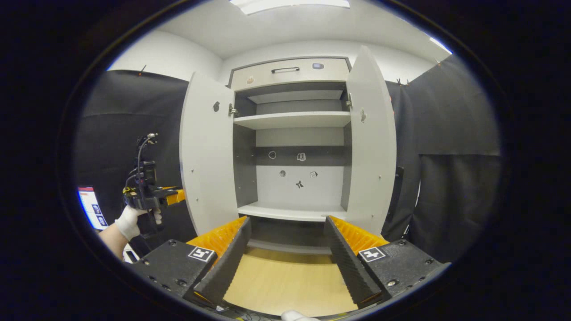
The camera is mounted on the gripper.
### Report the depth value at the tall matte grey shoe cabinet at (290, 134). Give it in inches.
Close to 32.6 in.

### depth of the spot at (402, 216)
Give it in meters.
0.885 m, roughly.

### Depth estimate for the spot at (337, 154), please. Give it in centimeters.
That's 79.1 cm.

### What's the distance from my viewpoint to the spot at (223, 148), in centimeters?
The depth is 50.1 cm.

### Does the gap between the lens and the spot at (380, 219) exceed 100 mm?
yes

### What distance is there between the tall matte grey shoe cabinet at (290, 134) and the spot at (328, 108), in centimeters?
28.4 cm

